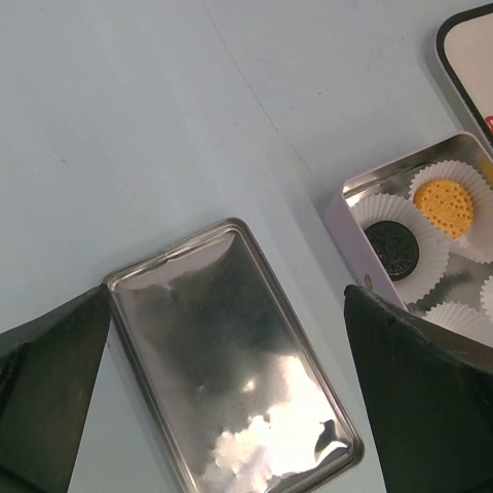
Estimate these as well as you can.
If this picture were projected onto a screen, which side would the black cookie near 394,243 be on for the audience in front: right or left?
right

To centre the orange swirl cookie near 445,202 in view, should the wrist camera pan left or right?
right

